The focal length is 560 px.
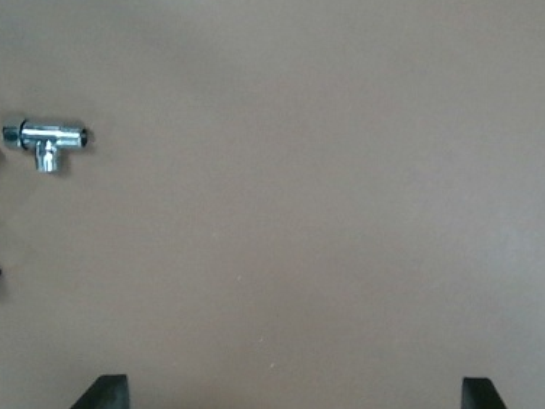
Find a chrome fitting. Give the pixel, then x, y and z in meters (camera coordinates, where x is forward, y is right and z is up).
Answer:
[47,138], at (0.450, -0.172, 0.051)

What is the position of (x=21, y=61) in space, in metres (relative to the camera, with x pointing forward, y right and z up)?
(0.457, -0.195, 0.112)

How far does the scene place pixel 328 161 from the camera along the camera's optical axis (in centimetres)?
45.5

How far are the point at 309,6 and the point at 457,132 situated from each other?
154 millimetres

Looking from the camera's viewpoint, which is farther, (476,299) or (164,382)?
(164,382)

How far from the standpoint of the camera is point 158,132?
1.513 feet

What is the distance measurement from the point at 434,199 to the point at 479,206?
39mm

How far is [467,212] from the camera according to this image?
45.5cm

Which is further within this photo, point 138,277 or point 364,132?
point 138,277

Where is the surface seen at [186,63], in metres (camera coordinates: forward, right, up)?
(0.447, -0.067, 0.111)

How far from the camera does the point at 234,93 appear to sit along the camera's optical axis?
449mm

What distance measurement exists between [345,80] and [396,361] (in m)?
0.248

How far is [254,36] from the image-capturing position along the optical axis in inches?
17.26

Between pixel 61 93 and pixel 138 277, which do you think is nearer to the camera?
pixel 61 93

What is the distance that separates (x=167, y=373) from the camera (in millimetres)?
508

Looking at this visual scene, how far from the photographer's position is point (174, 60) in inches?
17.62

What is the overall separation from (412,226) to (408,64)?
13.3cm

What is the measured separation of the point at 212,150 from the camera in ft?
1.511
